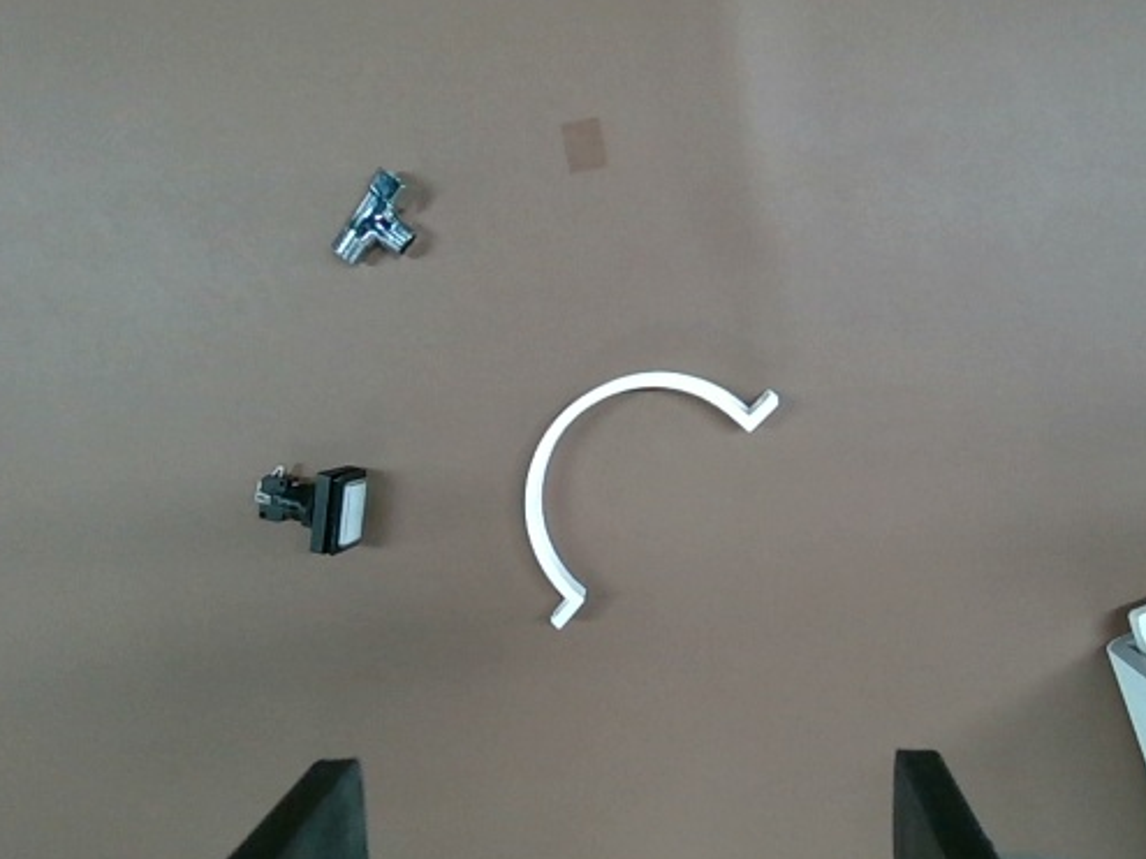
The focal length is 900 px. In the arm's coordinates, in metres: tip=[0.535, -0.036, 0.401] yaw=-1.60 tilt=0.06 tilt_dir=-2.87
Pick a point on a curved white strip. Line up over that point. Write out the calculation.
Curved white strip: at (746, 413)
Spot straight below the gripper: (662, 438)
Offset right in the picture ≈ 0.053 m
Offset up in the picture ≈ 0.017 m
Picture right, in the arm's axes = (cos(yaw), sin(yaw)) = (cos(-1.60), sin(-1.60)) = (-0.029, -1.000)
Picture up, in the arm's axes = (-sin(yaw), cos(yaw)) = (1.000, -0.029)
Move = offset right * picture right + offset up * picture up = 0.053 * (-0.029, -1.000) + 0.017 * (1.000, -0.029) = (0.015, -0.053) m
New position = tip + move = (0.535, -0.036) + (0.015, -0.053) = (0.550, -0.089) m
Length of the move = sqrt(0.015^2 + (-0.053)^2) = 0.055 m
Lined up before the move (within 0.02 m)? 0.055 >= 0.02, so no
